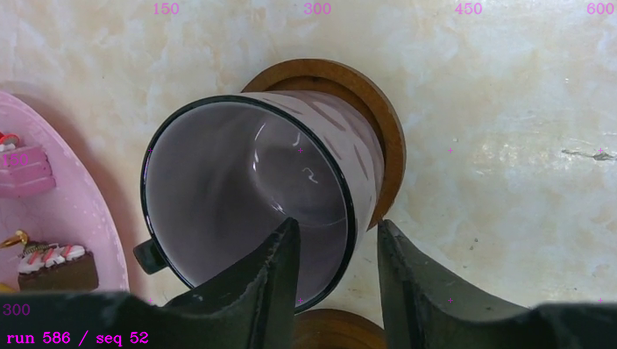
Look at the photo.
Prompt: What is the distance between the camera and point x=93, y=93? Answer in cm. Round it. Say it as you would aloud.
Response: twenty-eight centimetres

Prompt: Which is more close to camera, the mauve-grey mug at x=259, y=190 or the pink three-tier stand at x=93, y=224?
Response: the mauve-grey mug

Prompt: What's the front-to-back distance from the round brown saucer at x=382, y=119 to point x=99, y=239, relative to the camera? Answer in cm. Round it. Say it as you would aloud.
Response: eleven centimetres

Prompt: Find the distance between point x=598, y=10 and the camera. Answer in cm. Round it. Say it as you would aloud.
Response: sixteen centimetres

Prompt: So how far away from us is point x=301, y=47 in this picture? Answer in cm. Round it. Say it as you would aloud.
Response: twenty-two centimetres

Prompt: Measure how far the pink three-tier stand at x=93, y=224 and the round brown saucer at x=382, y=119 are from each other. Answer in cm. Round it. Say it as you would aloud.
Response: twenty-four centimetres

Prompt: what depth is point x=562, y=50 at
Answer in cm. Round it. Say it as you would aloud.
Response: seventeen centimetres

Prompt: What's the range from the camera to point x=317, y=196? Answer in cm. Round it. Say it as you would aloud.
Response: twenty-one centimetres

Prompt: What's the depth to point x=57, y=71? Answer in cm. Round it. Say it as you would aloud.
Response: twenty-eight centimetres

